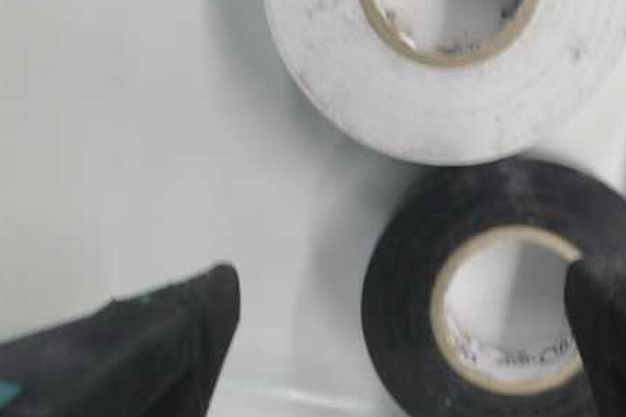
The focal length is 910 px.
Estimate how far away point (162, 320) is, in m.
0.129
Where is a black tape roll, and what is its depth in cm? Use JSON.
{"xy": [454, 208], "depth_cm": 19.0}
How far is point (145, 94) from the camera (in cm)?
21.0
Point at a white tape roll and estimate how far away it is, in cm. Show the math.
Location: (433, 74)
Edge pixels: (275, 40), (625, 40)
Apparent size = 625 − 275 = 350 px
True size ≈ 7.1 cm
Depth = focal length × true size / apparent size = 910 × 7.1 / 350 = 18.5 cm
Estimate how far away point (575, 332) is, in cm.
15.8
